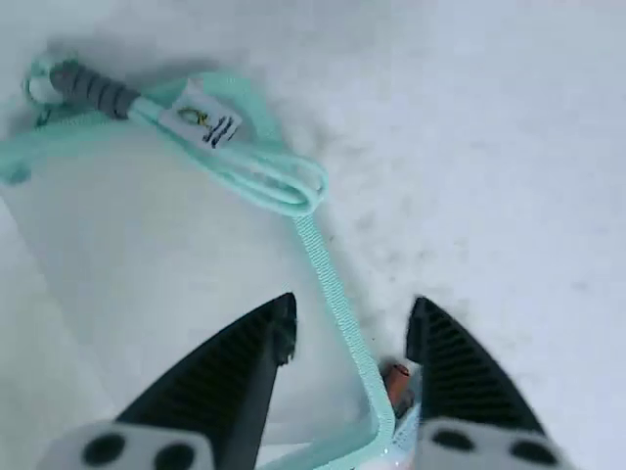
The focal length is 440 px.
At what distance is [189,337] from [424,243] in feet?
0.47

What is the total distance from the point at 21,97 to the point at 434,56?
0.21m

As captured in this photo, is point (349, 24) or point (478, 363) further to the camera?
point (349, 24)

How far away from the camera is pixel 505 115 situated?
0.26 metres

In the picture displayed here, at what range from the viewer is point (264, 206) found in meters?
0.23

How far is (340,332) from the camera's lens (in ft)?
0.86

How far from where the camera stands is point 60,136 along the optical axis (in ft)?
0.69

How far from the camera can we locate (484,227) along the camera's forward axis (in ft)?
0.87

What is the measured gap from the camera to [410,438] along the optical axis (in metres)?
0.27

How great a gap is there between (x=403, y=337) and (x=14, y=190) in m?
0.23

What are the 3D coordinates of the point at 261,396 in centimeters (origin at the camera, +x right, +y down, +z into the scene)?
(-1.5, 3.8, 10.6)

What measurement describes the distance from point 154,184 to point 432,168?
0.501 feet

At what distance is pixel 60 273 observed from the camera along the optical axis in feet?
0.74

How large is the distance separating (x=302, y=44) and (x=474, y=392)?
197 mm

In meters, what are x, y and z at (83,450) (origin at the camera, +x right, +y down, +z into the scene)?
(-0.039, 0.035, 0.071)

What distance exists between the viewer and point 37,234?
221 millimetres

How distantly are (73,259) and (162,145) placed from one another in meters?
0.07

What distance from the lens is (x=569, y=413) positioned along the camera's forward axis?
303mm

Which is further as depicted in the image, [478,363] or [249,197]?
[249,197]

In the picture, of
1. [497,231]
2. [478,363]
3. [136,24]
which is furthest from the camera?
[497,231]

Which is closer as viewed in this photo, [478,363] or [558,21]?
[478,363]

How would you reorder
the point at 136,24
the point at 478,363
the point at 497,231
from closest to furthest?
the point at 478,363
the point at 136,24
the point at 497,231

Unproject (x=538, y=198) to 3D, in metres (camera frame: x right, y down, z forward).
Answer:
(0.131, -0.023, 0.269)
